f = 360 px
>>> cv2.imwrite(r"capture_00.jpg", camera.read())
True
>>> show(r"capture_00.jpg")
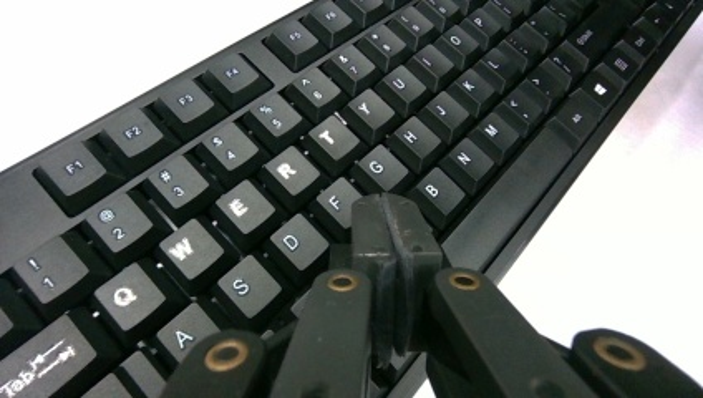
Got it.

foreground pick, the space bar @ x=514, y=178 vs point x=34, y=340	Point x=34, y=340
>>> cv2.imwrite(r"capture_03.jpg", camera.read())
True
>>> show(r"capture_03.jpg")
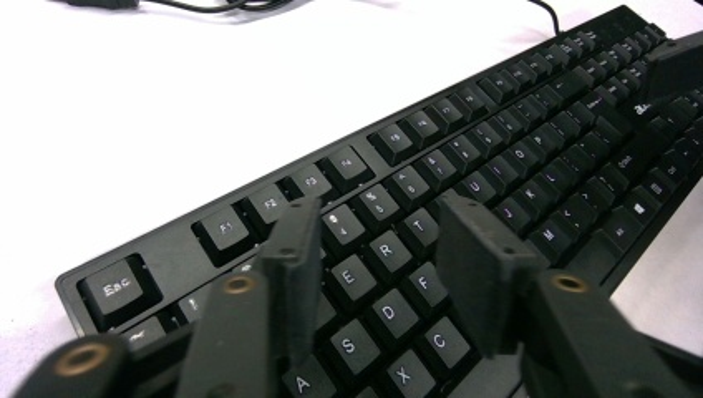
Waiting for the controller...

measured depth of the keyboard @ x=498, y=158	18 cm
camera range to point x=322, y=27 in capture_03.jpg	23 cm
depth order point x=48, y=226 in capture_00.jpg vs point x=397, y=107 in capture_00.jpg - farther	Point x=397, y=107 in capture_00.jpg
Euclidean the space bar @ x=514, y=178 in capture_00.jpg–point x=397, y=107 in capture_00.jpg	5 cm
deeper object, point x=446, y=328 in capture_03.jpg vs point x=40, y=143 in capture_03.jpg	Point x=40, y=143 in capture_03.jpg
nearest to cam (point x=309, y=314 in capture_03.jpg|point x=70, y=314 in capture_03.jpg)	Point x=309, y=314 in capture_03.jpg
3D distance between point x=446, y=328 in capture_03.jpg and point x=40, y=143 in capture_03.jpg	18 cm
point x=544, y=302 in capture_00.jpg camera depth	13 cm
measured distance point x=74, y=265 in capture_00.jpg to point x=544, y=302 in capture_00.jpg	15 cm
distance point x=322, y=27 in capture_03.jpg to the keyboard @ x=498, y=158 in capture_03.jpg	14 cm
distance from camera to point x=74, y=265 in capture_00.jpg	9 cm
